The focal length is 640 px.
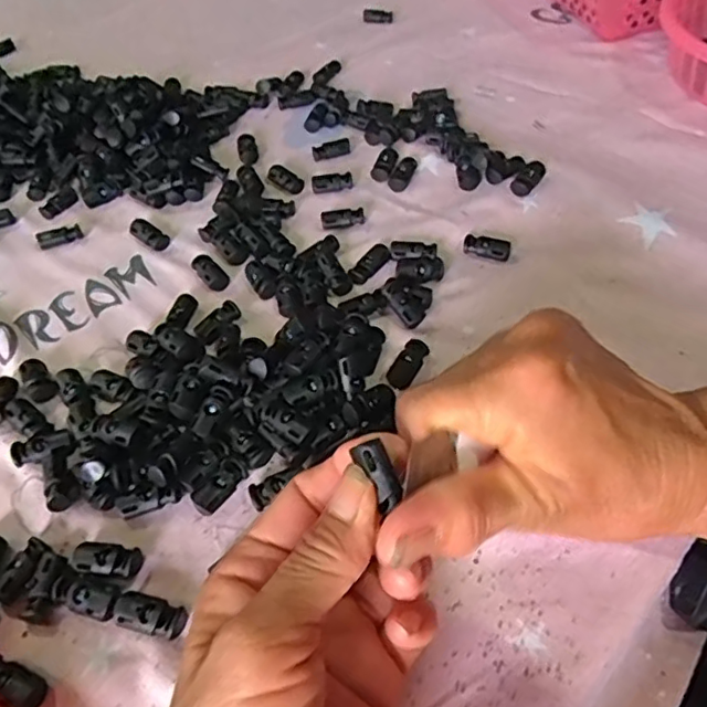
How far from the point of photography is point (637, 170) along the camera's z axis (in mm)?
414

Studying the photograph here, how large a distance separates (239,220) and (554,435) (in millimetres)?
271

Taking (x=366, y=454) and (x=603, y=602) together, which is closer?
(x=366, y=454)

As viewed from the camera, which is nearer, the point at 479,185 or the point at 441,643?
the point at 441,643

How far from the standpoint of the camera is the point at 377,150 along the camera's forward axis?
456 millimetres

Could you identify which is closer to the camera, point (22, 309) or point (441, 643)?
point (441, 643)

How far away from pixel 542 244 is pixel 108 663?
12.21 inches

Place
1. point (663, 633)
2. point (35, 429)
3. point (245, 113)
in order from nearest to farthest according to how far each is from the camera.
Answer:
point (663, 633) < point (35, 429) < point (245, 113)

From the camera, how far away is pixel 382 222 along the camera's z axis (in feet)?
1.337

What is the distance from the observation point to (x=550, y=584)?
259 millimetres

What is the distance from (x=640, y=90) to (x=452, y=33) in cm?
17.2

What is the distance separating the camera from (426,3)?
1.942ft

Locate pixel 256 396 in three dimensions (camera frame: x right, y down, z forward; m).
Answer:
(-0.049, 0.021, 0.322)

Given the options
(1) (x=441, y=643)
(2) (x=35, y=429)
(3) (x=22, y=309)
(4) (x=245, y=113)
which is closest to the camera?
(1) (x=441, y=643)

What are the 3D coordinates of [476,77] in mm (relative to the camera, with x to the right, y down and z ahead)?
(98, -219, 507)

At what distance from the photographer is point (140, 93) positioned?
499mm

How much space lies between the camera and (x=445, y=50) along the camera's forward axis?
0.539m

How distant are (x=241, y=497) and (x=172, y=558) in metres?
0.039

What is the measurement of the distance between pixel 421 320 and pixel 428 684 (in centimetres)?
18.0

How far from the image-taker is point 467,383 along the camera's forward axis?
0.213 metres

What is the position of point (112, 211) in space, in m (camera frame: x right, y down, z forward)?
(-0.165, -0.097, 0.436)

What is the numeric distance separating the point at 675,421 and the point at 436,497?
0.317 ft

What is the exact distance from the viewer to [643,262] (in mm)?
365
